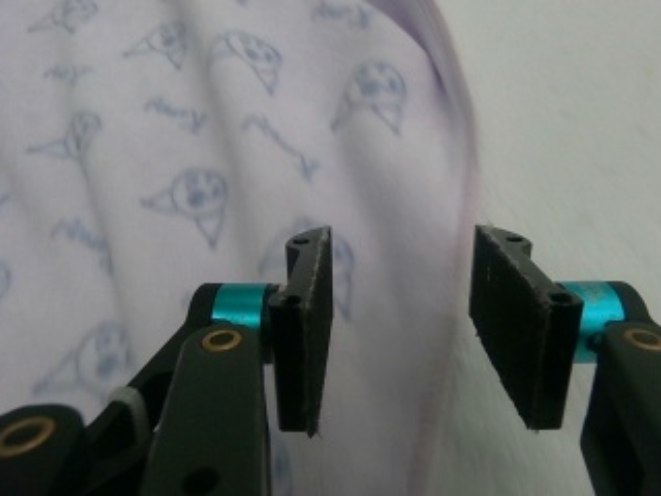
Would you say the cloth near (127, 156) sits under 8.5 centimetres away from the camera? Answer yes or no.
No.

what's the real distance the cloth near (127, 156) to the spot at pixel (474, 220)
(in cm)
11.8 centimetres.

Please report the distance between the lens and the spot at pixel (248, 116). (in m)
0.161 metres.

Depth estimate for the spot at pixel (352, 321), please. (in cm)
12.1 centimetres.

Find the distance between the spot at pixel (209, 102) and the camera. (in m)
0.167 metres.

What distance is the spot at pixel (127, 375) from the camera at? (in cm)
12.1 centimetres.

